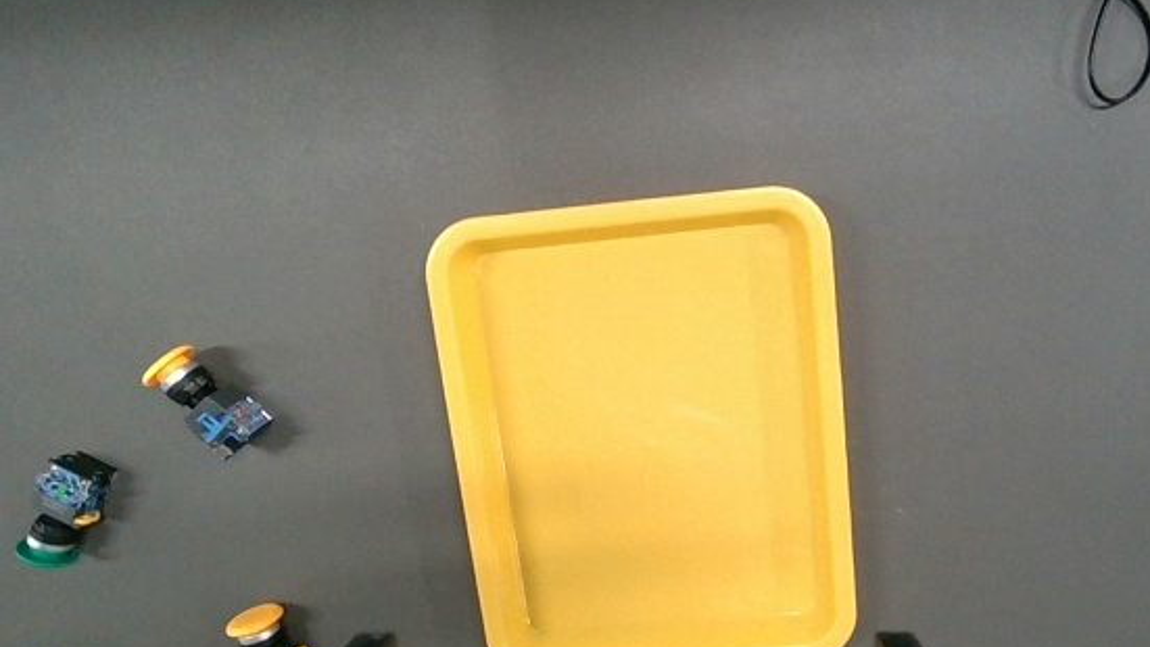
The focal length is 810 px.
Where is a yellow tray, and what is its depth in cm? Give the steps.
Pixel: (641, 347)
Opposite edges: (456, 456), (841, 419)
Apparent size = sqrt((841 - 456)^2 + (456 - 419)^2) = 387 px
Actual size ≈ 26.3 cm
Distance = focal length * actual size / apparent size = 810 * 26.3 / 387 = 55.0 cm
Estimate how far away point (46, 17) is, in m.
0.538
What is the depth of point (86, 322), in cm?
57.9
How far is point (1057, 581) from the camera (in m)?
0.588
